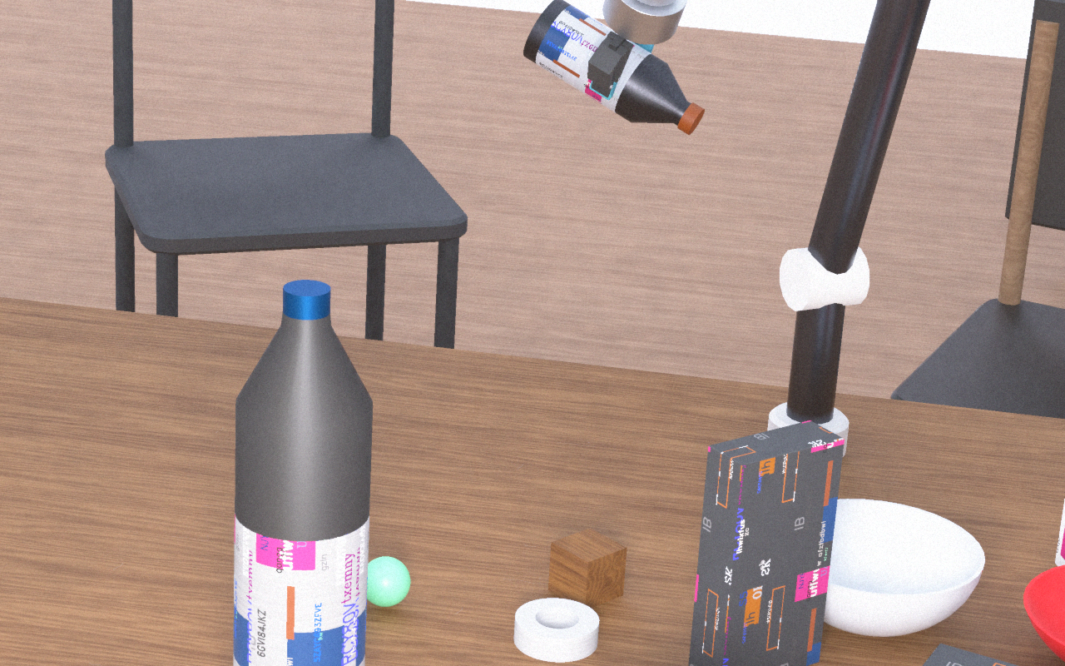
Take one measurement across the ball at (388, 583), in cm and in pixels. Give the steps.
Actual size ≈ 3.6 cm
Endpoints: (388, 557), (388, 606)
Size in pixels = 606 - 557 = 49 px
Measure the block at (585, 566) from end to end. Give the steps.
Actual size ≈ 5.6 cm
Endpoints: (550, 564), (624, 570)
Size in pixels = √((624 - 550)² + (570 - 564)²) = 74 px
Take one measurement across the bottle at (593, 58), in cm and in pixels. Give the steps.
Actual size ≈ 19.0 cm
Endpoints: (535, 23), (698, 123)
Size in pixels = √((698 - 535)² + (123 - 23)²) = 191 px
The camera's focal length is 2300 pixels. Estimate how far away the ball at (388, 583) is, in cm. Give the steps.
Depth = focal length · actual size / size in pixels = 2300 · 3.6 / 49 = 169.0 cm
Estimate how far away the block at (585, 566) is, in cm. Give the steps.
Depth = focal length · actual size / size in pixels = 2300 · 5.6 / 74 = 174.1 cm
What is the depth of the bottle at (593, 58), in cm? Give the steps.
Depth = focal length · actual size / size in pixels = 2300 · 19.0 / 191 = 228.8 cm
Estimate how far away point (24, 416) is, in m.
2.001
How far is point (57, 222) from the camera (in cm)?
436.5
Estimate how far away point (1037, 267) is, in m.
4.436
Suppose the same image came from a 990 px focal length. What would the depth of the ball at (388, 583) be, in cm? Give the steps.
Depth = focal length · actual size / size in pixels = 990 · 3.6 / 49 = 72.7 cm
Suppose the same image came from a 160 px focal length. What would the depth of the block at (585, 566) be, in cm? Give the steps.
Depth = focal length · actual size / size in pixels = 160 · 5.6 / 74 = 12.1 cm
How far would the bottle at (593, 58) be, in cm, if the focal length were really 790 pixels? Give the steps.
Depth = focal length · actual size / size in pixels = 790 · 19.0 / 191 = 78.6 cm
